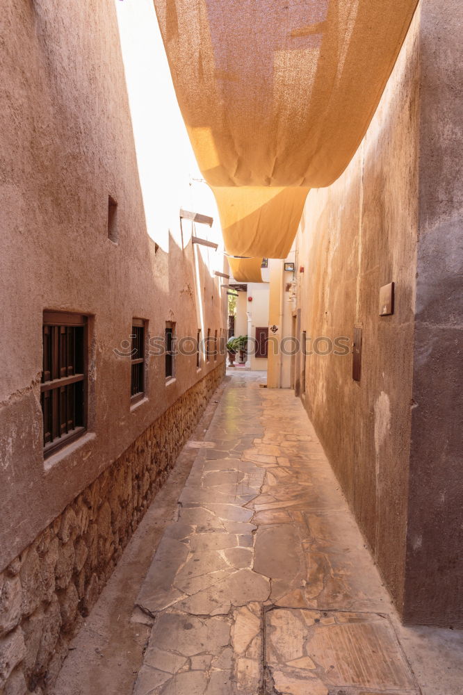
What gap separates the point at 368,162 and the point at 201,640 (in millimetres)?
4166

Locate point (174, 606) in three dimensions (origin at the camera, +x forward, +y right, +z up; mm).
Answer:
(3221, -412, -1858)

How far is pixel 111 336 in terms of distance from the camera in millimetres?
3717

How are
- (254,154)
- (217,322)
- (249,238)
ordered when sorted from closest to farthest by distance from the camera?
(254,154) → (249,238) → (217,322)

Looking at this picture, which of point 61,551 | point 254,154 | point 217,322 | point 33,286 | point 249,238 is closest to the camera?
point 33,286

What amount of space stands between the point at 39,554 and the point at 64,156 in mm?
2271

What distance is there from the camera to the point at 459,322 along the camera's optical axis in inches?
109

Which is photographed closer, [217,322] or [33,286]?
[33,286]

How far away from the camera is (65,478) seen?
2.73 metres

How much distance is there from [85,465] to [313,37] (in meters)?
3.01

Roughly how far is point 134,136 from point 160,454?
3.71 m

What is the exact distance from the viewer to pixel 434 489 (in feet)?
9.42

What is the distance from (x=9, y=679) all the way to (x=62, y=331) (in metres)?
1.86

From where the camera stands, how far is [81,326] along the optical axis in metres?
3.29

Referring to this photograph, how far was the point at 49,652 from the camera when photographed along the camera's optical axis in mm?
2523

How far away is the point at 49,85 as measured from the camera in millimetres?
2424

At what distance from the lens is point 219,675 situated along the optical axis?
102 inches

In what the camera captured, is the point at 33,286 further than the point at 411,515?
No

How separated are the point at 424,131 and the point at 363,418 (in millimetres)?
2490

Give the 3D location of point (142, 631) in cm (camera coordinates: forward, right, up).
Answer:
(301, -60, -191)

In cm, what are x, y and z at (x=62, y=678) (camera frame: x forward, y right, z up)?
(259, -97, -191)

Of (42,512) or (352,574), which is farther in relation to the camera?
(352,574)

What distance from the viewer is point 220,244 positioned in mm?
14016
